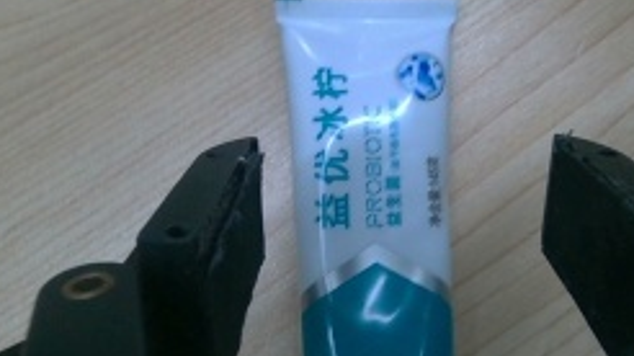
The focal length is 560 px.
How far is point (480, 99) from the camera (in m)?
0.146
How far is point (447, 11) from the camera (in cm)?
14.1
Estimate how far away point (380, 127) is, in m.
0.131
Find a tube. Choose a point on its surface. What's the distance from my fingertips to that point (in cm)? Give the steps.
Where the fingertips would meet: pixel (396, 184), depth ≈ 11.4 cm
Tube: pixel (364, 45), depth ≈ 13.7 cm
Forward = object depth - fingertip depth = 13.7 - 11.4 = 2.3 cm
Right of the fingertips ≈ -0.6 cm
Down from the fingertips ≈ -3.2 cm
Total distance = √(forward² + right² + down²) = √(2.3² + (-0.6)² + (-3.2)²) = 4.0 cm
